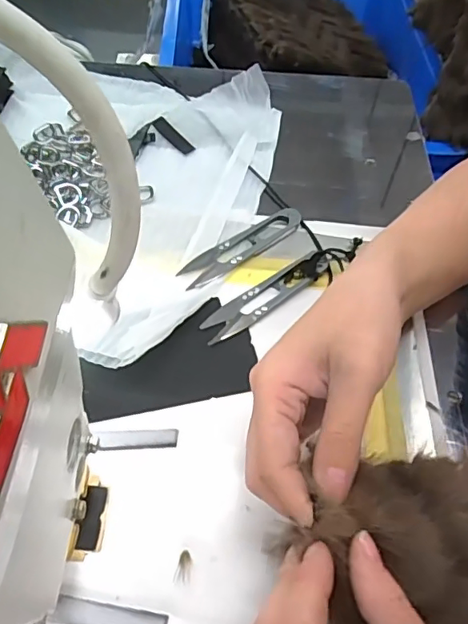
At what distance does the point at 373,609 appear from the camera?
0.201 m

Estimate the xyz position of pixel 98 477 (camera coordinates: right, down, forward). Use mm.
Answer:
(-74, 89, 300)

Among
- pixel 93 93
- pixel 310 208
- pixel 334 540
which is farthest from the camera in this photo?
pixel 310 208

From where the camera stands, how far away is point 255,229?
38.8 cm

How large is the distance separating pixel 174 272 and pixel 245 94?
0.161 meters

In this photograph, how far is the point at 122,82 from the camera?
476 millimetres

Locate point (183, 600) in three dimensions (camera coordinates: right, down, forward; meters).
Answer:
(-0.024, 0.139, 0.274)

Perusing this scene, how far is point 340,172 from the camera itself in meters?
0.437

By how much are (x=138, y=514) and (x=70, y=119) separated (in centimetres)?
33.0

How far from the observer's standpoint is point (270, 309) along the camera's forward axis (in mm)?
356

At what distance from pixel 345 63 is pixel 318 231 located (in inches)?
18.48

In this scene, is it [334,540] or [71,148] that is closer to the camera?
[334,540]

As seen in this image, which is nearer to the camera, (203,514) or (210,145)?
(203,514)

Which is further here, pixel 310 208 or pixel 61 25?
pixel 61 25

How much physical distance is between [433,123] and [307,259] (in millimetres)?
313

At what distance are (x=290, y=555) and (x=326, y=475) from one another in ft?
0.111

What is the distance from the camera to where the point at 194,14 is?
0.810 m

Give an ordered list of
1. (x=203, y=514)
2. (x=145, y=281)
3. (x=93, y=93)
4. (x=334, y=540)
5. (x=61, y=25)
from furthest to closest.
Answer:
1. (x=61, y=25)
2. (x=145, y=281)
3. (x=203, y=514)
4. (x=334, y=540)
5. (x=93, y=93)

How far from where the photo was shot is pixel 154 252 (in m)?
0.371

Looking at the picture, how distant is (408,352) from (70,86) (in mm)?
290

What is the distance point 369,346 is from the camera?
243 mm

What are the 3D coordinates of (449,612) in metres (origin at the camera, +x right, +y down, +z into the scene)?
(0.086, 0.119, 0.225)

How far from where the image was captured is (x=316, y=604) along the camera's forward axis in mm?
193
